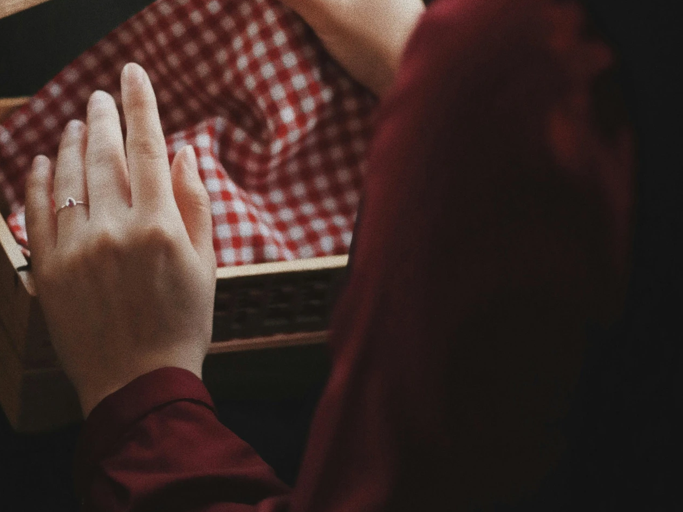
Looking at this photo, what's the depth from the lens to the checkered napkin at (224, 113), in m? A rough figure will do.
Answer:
About 1.07 metres.
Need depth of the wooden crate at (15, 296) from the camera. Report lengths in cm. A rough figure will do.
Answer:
About 100 centimetres.
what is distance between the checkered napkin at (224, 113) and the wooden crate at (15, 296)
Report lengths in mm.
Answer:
About 162 millimetres.
